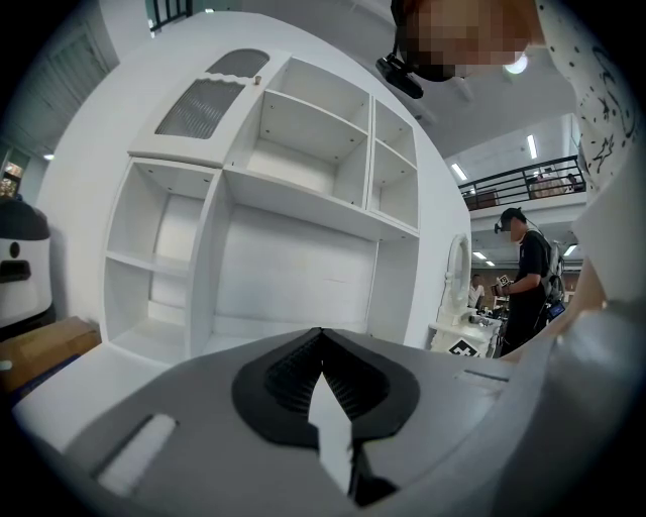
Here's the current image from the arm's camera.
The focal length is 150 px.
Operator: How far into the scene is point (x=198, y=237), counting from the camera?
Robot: 26.8 centimetres
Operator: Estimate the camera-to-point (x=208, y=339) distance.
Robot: 39.1 centimetres
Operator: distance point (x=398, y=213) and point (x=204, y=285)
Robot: 77.6 centimetres
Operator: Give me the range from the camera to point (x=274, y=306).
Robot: 56.4 centimetres
